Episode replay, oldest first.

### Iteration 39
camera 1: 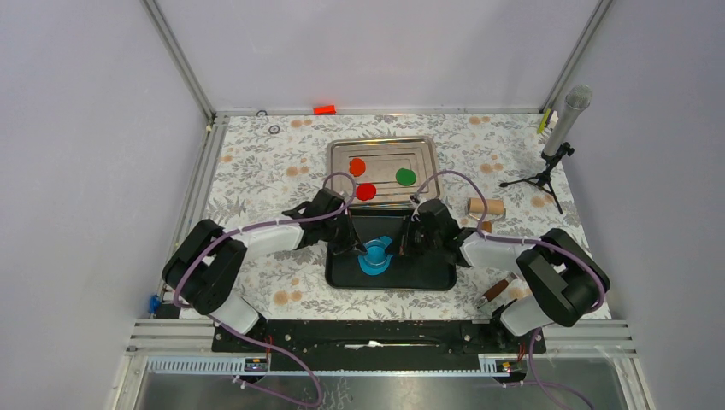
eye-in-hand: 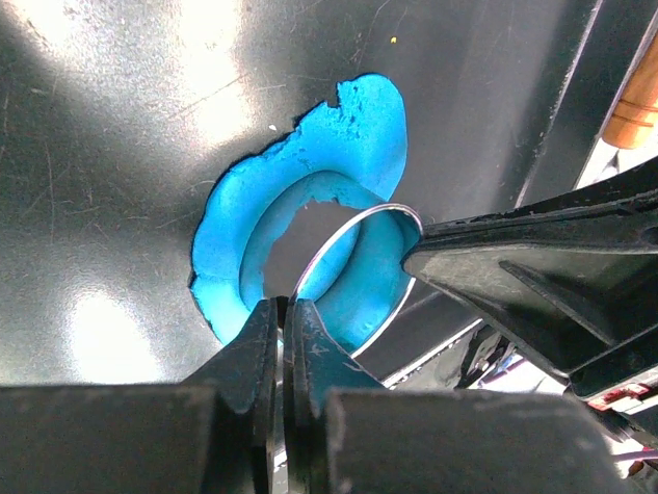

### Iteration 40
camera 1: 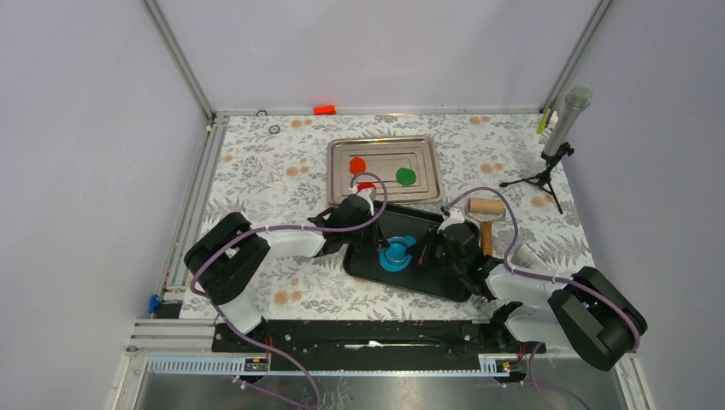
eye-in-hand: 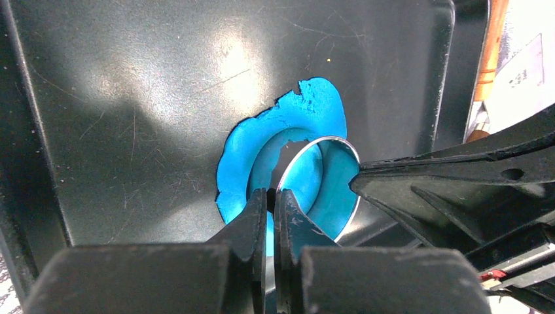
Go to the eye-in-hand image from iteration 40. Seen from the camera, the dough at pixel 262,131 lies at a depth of 15 cm.
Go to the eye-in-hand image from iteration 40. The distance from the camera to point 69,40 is 9 cm.
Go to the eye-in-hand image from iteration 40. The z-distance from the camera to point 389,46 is 19 cm.
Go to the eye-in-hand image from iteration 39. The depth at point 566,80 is 25 cm.
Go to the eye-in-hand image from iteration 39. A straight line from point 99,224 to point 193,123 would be 4 cm long.
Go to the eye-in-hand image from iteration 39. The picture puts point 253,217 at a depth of 15 cm.
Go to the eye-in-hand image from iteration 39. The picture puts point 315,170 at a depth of 16 cm.
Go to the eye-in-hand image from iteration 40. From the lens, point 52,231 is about 11 cm away.
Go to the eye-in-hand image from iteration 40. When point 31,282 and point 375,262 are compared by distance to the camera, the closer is point 375,262.
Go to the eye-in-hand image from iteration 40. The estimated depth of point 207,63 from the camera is 12 cm.
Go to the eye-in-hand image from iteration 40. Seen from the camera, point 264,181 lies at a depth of 14 cm.
